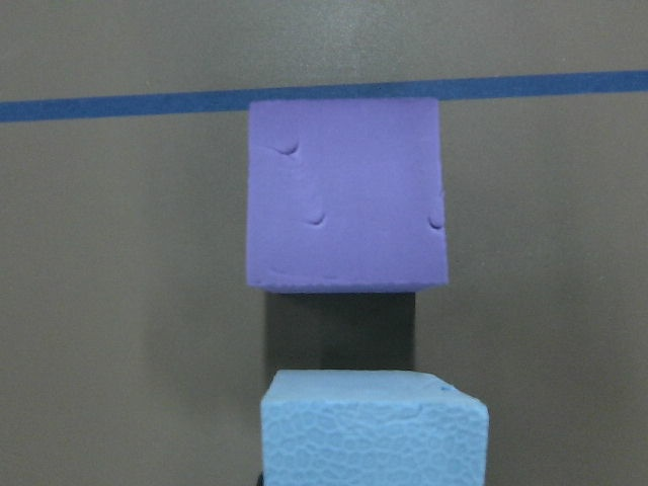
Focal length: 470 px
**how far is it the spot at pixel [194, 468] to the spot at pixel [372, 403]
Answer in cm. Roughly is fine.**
11 cm

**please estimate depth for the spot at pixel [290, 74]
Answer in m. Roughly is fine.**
0.21 m

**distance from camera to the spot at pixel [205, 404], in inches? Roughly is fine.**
8 in

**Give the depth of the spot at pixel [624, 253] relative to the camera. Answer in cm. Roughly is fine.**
20 cm

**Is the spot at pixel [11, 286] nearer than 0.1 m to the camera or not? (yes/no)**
no

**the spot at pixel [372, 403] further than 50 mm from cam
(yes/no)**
yes

